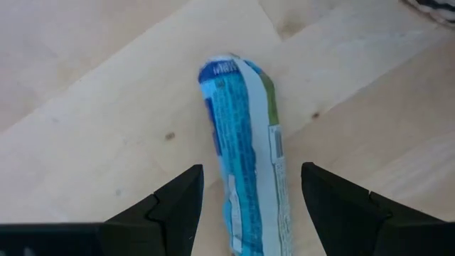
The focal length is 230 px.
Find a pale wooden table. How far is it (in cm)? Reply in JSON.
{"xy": [86, 107], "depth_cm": 13.3}
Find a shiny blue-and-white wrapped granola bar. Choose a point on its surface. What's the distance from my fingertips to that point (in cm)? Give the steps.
Where the fingertips would meet: at (250, 171), depth: about 11.0 cm
Shiny blue-and-white wrapped granola bar: at (243, 150), depth: about 11.1 cm
Ahead = object depth - fingertip depth = 11.1 - 11.0 = 0.1 cm
Right of the fingertips: about -0.3 cm
Down from the fingertips: about -1.0 cm
Distance = sqrt(ahead^2 + right^2 + down^2) = sqrt(0.1^2 + (-0.3)^2 + (-1.0)^2) = 1.0 cm
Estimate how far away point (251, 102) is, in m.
0.109
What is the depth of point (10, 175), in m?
0.140
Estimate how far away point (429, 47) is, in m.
0.127
